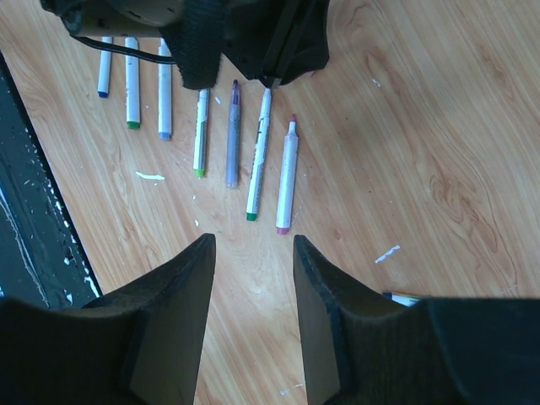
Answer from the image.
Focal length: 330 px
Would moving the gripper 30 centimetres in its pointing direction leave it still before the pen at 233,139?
No

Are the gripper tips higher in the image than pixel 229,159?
No

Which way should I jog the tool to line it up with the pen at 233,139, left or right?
Left

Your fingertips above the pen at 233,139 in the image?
No

